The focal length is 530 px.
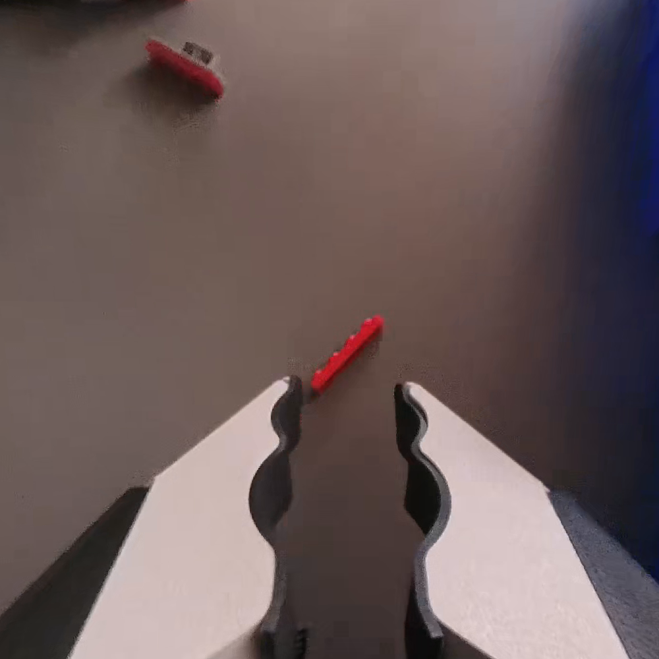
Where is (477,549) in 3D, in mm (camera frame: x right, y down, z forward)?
(23, 35, 77)

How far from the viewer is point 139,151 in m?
0.220

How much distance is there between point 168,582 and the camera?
72mm

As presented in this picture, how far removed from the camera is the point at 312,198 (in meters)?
0.207

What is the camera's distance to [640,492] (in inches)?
6.06

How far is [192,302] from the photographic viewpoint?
0.629 feet

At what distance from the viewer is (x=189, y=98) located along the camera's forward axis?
230 mm

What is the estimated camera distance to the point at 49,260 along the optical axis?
0.202 meters

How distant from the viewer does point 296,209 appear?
20.6 cm

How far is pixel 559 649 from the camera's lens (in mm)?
60
